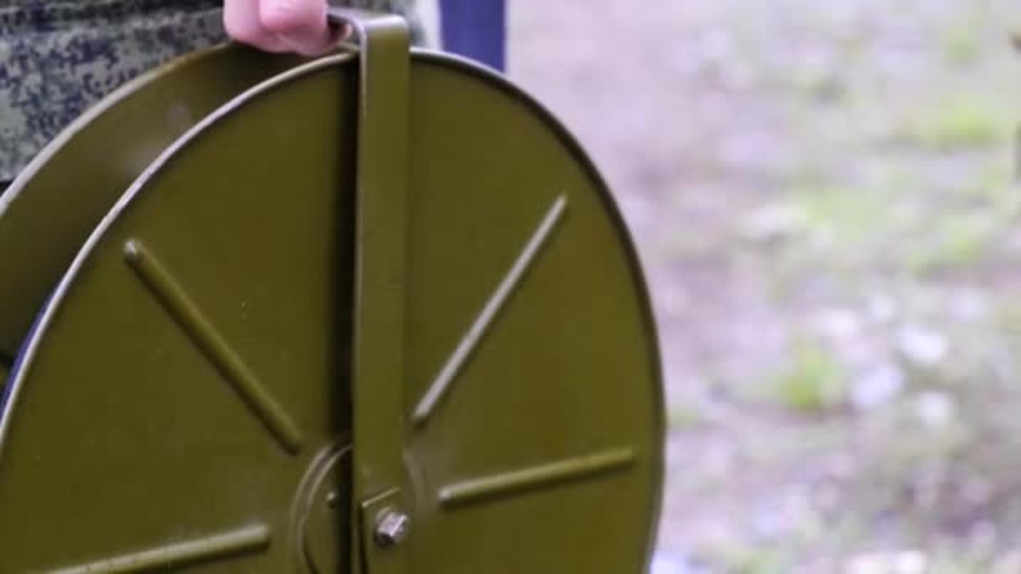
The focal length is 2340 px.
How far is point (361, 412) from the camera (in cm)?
91.5
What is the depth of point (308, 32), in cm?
91.7
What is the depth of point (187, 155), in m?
0.881
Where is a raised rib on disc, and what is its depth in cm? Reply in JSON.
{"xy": [489, 313], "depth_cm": 95.2}
